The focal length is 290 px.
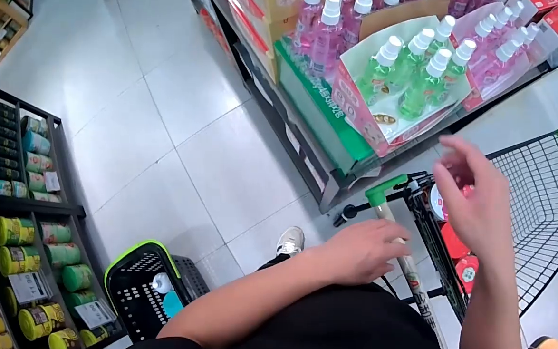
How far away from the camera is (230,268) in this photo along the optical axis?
4.507 ft

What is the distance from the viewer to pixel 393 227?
1.328ft

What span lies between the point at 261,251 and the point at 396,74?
3.701 ft

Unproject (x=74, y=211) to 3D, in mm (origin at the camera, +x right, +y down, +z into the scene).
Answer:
(-1222, 161, 1414)

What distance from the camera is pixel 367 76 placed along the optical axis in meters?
0.387

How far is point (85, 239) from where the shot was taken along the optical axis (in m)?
1.372

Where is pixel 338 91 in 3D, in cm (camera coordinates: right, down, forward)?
(8.5, -12.6, 41.9)

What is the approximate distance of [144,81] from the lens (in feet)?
5.259

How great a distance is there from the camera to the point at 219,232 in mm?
1405

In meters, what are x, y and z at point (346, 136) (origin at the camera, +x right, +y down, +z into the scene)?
(0.102, -0.060, 0.443)

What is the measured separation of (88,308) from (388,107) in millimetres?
1544

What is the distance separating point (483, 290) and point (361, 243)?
0.176 metres

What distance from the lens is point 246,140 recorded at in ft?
4.872

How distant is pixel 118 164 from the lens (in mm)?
1554

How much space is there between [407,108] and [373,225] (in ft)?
0.626

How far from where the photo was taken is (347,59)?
363mm

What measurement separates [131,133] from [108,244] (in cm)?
65.5
